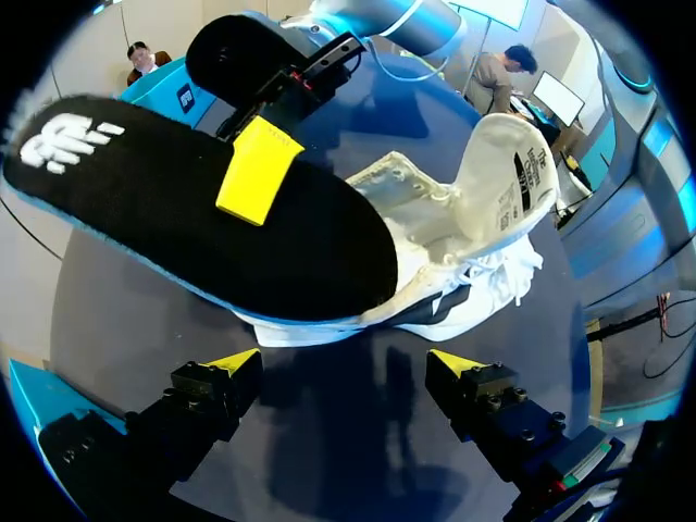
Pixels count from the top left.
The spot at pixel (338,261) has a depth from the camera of 4.2 in.
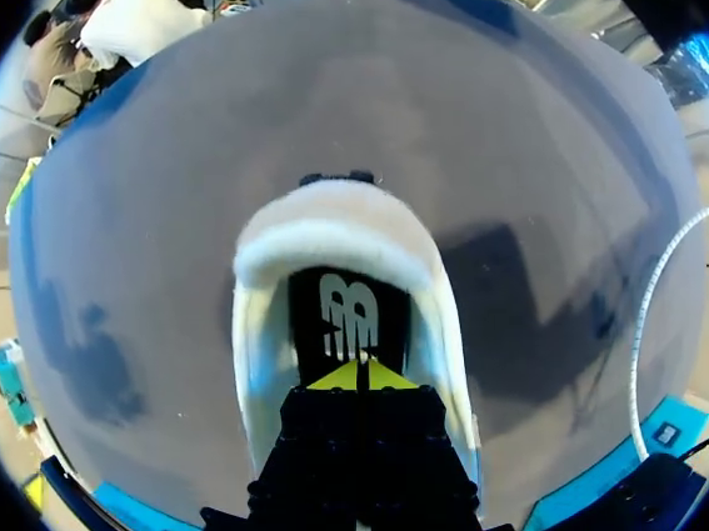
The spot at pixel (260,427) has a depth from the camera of 3.3 in.
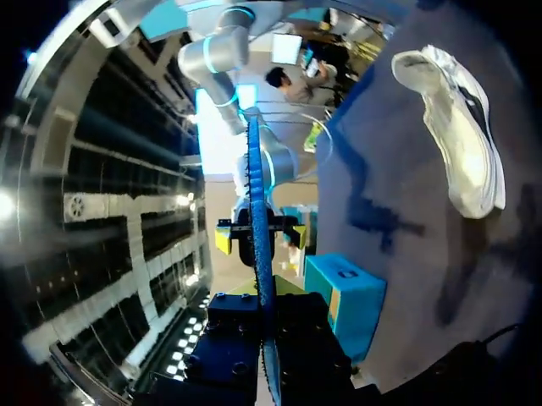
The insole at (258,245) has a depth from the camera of 3.2 in.
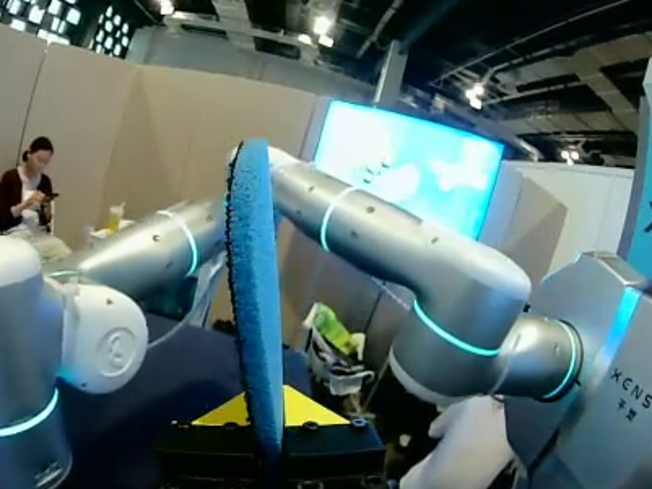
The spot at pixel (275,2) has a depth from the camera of 190.5 in.
